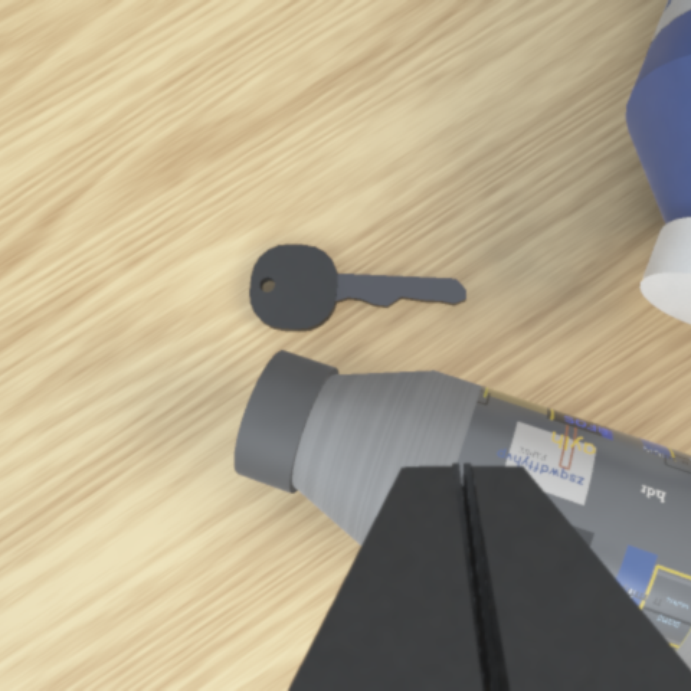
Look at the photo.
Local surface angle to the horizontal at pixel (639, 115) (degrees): 88
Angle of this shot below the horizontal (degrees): 76
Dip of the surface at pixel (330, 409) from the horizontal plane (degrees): 27
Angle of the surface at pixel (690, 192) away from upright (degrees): 27
